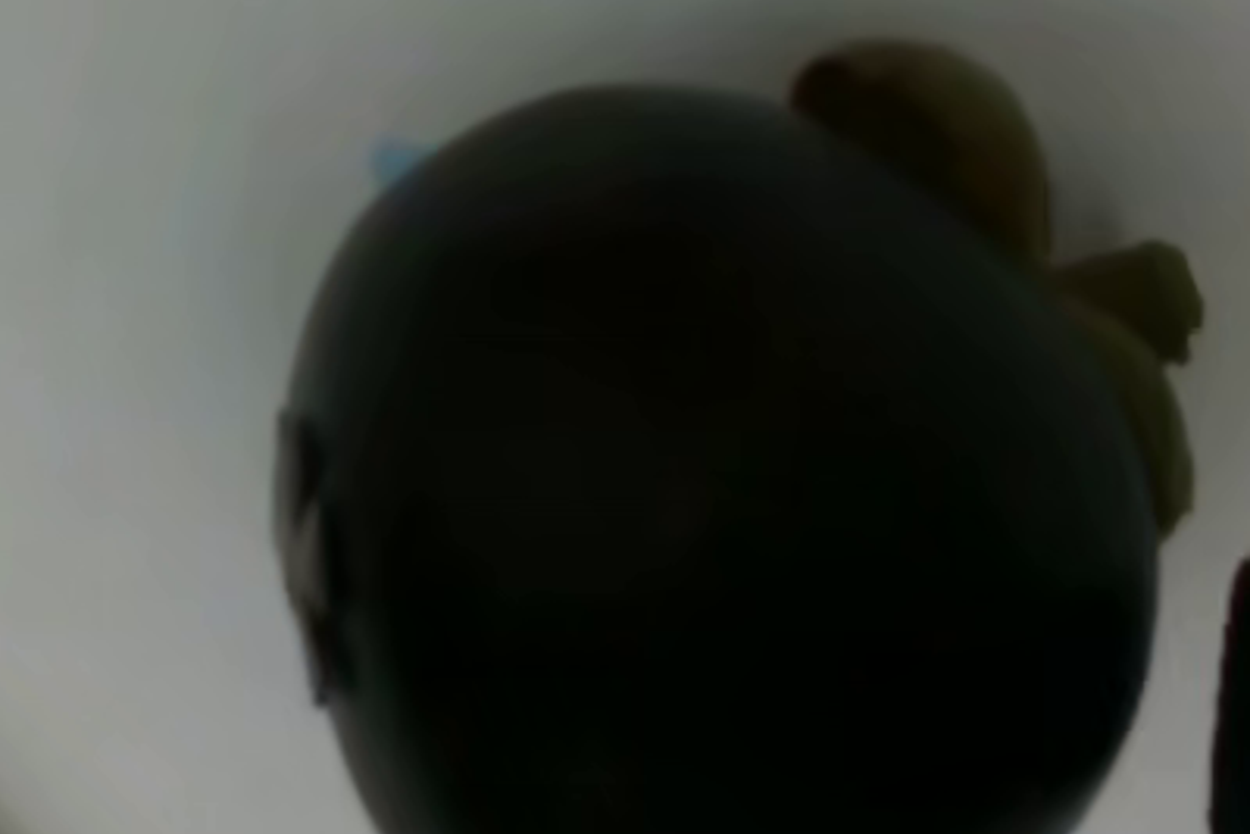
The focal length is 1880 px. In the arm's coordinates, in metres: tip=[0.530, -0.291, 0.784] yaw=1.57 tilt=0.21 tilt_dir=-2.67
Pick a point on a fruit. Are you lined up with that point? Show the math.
Fruit: pixel (726, 591)
Where the gripper would land: (515, 678)
Offset right in the picture ~ 0.013 m
Offset up in the picture ~ 0.008 m
Picture right, in the arm's axes = (cos(yaw), sin(yaw)) = (cos(1.57), sin(1.57)) = (0.001, 1.000)
Picture up, in the arm's axes = (-sin(yaw), cos(yaw)) = (-1.000, 0.001)
Move = offset right * picture right + offset up * picture up = 0.013 * (0.001, 1.000) + 0.008 * (-1.000, 0.001) = (-0.008, 0.013) m
Target = tip + move = (0.530, -0.291) + (-0.008, 0.013) = (0.522, -0.278) m
Distance to move = sqrt((-0.008)**2 + 0.013**2) = 0.015 m
Lined up (within 0.02 m)? 0.015 < 0.02, so yes
